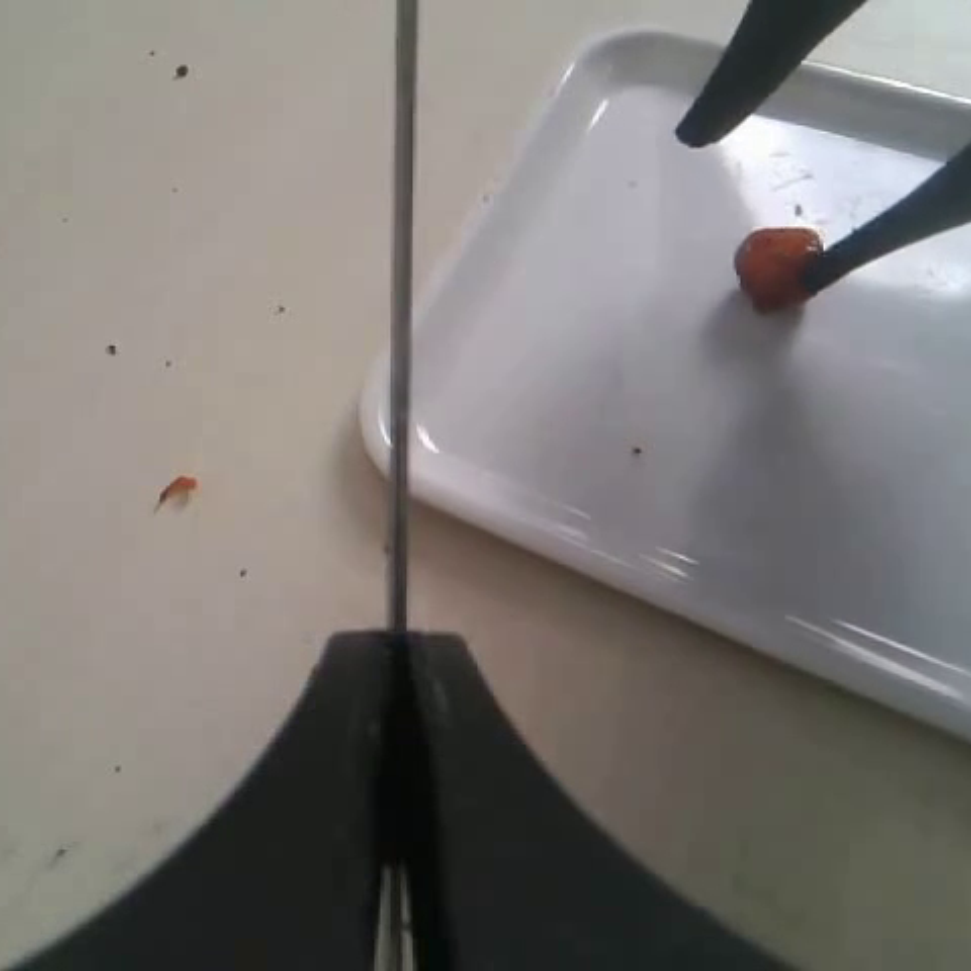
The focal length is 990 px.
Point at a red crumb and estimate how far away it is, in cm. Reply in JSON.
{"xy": [771, 261], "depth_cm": 27.6}
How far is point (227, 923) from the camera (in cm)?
6.2
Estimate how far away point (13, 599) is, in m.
0.27
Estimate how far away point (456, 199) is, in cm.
32.6
